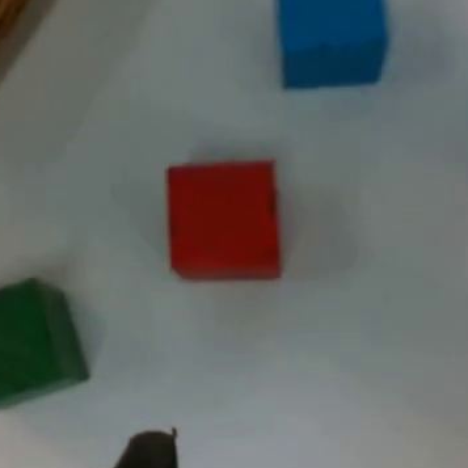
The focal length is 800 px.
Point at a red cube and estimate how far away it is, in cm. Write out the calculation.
Pixel: (223, 203)
Edges: (221, 163), (226, 278)
Span in pixels = √((226 − 221)² + (278 − 163)²) = 115 px
Physical span ≈ 5.3 cm
Depth = focal length × physical span ÷ span in pixels = 800 × 5.3 ÷ 115 = 36.9 cm
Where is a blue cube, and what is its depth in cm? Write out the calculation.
Pixel: (332, 13)
Edges: (278, 22), (385, 14)
Span in pixels = √((385 − 278)² + (22 − 14)²) = 107 px
Physical span ≈ 4.9 cm
Depth = focal length × physical span ÷ span in pixels = 800 × 4.9 ÷ 107 = 36.6 cm
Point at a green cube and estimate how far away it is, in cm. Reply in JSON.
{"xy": [11, 344], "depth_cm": 35.6}
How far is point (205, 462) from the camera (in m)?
0.387
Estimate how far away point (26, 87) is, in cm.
43.1
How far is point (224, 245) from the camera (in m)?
0.355
